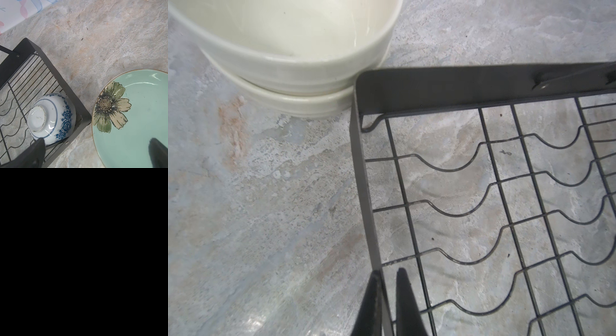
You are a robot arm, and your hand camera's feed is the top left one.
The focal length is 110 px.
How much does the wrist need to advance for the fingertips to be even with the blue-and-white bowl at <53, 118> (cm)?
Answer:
About 8.9 centimeters, forward only.
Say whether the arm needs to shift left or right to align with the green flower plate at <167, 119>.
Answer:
Confirmed: right.
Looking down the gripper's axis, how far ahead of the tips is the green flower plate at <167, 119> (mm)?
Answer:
89 millimeters more.
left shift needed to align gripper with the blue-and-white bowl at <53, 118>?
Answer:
yep
